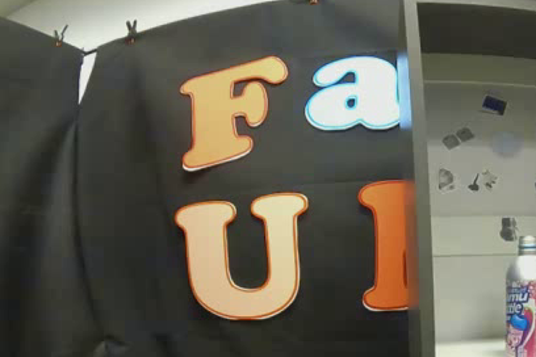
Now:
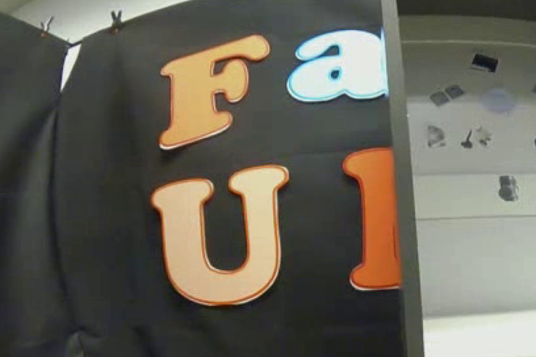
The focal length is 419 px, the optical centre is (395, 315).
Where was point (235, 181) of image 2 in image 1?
[257, 206]
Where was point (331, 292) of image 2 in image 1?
[345, 310]
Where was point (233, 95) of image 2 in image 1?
[253, 119]
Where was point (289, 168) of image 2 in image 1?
[308, 196]
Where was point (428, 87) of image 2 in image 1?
[441, 129]
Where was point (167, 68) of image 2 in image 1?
[186, 87]
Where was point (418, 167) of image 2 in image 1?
[433, 208]
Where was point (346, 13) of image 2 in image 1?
[362, 38]
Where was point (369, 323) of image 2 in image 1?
[379, 339]
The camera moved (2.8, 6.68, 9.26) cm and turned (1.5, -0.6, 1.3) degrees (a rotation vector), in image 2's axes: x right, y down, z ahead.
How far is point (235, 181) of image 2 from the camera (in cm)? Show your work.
In image 1: (257, 206)
Lens distortion: too large to triangulate
Depth ≈ 78.9 cm
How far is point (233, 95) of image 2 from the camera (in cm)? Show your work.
In image 1: (253, 119)
Lens distortion: too large to triangulate
Depth ≈ 77.7 cm
